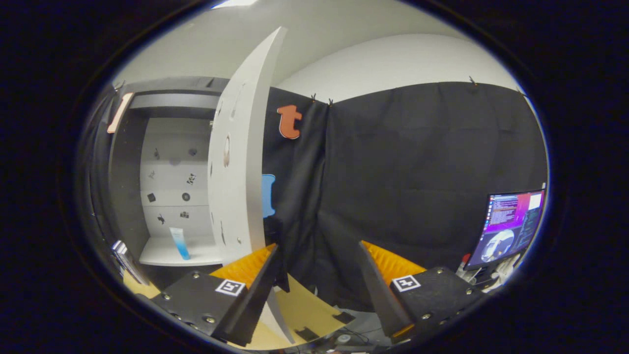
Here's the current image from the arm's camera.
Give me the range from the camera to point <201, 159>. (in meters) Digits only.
0.565
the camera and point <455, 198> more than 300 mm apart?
yes
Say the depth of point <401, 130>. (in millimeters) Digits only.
722
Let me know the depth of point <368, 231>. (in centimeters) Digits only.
83.4
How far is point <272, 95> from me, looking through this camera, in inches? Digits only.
36.2
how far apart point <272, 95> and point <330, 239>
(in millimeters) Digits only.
1192
